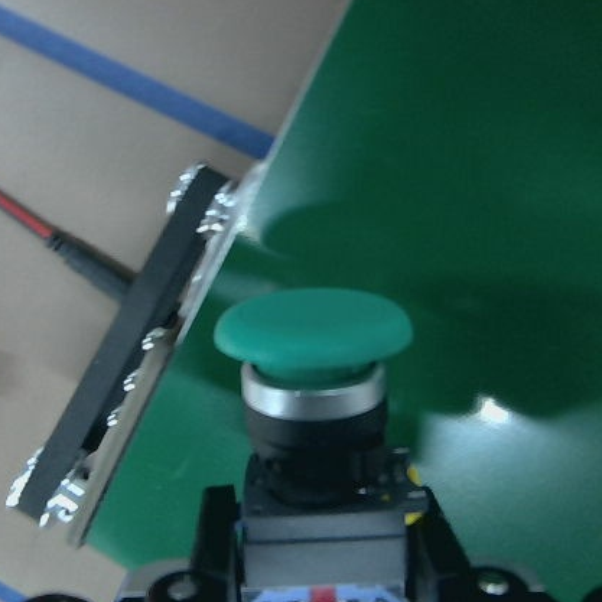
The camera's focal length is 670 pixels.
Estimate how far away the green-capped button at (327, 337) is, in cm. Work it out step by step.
True size ≈ 4.2 cm
Edges: (215, 337), (412, 337)
Apparent size = 412 - 215 = 197 px
Depth = focal length * true size / apparent size = 670 * 4.2 / 197 = 14.3 cm
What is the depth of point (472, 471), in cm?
17.6
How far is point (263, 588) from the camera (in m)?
0.134
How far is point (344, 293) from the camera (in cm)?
15.6
